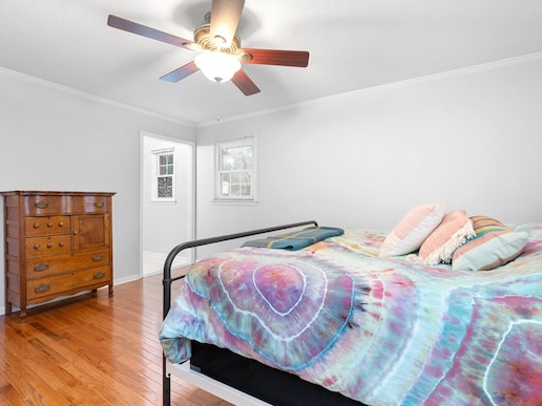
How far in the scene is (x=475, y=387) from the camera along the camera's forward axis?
78 cm

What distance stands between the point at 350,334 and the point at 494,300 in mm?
468

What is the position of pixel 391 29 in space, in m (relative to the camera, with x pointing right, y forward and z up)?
(0.93, 2.08, 1.34)

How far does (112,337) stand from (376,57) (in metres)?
3.34

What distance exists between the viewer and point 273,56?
6.29 ft

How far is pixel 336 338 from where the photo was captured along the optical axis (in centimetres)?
99

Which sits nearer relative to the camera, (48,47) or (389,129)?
(48,47)

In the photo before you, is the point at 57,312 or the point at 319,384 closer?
the point at 319,384

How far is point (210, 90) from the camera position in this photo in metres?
3.40

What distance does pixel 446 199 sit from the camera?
9.19 ft

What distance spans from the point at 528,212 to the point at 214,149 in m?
4.19

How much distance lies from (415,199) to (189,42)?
2600 millimetres

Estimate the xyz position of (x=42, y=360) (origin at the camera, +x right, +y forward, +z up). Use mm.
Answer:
(-1577, 2052, -1095)

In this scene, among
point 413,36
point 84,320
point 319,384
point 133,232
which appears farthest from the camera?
point 133,232

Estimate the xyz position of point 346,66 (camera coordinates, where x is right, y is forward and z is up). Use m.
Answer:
(0.75, 2.70, 1.36)

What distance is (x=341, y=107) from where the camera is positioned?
3.45 m

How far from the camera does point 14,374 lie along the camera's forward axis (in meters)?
1.91

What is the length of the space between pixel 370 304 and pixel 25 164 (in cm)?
374

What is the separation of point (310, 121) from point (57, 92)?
2.99 meters

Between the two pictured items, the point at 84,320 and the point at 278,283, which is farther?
the point at 84,320

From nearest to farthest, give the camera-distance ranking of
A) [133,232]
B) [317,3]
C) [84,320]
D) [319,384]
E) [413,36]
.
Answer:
[319,384]
[317,3]
[413,36]
[84,320]
[133,232]

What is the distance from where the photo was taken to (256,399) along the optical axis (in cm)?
122

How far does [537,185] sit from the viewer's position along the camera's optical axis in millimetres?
2395
